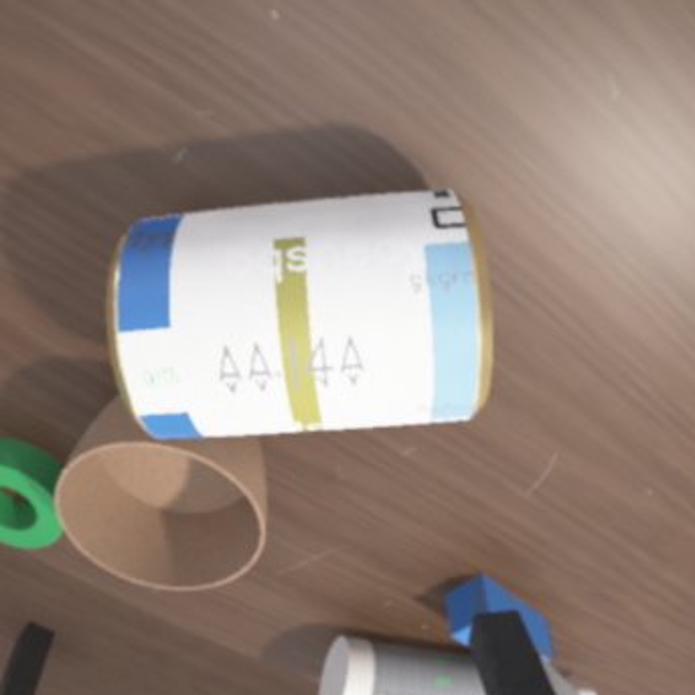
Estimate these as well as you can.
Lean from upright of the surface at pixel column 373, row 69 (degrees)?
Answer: 90°
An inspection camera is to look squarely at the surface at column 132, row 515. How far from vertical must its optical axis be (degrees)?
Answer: 80°
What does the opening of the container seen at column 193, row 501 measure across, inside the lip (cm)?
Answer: 8.4 cm
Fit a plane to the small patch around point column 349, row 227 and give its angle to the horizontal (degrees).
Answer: 70°
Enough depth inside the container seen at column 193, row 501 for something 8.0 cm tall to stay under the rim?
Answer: no
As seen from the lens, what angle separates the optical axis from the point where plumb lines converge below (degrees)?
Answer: 32°
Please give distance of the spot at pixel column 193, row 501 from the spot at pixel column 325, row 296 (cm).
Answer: 16.8 cm
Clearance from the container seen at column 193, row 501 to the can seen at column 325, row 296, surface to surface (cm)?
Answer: 0.7 cm
